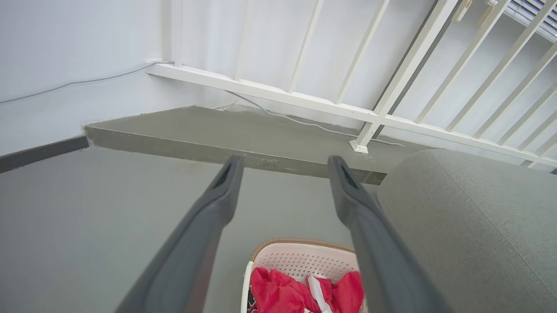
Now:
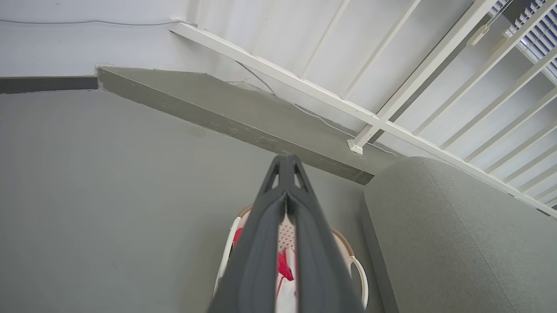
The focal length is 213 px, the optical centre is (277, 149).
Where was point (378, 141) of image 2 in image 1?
[381, 134]
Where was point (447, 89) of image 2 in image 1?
[441, 68]
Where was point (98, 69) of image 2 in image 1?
[85, 128]
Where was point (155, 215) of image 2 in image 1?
hidden
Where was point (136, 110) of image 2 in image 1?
[131, 159]
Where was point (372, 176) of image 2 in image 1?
[384, 175]
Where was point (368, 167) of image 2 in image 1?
[377, 165]
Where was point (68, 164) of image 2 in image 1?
[71, 234]
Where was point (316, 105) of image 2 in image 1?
[311, 112]
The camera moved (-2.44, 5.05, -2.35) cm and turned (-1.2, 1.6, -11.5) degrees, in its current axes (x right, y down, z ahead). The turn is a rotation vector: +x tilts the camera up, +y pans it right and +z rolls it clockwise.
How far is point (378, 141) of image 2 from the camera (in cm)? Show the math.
Match in image 1: (381, 134)
Lens distortion: small
Corrected for the turn = (381, 134) rotated by (1.2, -1.6, 11.5) degrees = (375, 150)
Parallax in y = 150 - 141 = 9 px, too small to triangulate
Depth by eye ≈ 116.9 cm
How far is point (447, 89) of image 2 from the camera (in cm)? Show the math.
Match in image 1: (441, 68)
Lens distortion: too large to triangulate
Depth by eye ≈ 95.0 cm
